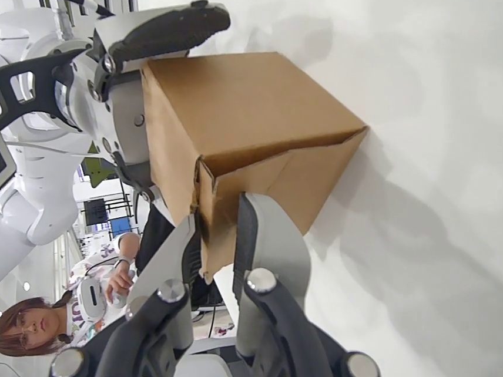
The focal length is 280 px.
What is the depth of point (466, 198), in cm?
9.2
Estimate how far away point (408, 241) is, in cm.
11.7
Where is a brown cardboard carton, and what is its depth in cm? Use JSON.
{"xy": [232, 124], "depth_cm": 11.5}
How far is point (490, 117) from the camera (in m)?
0.080
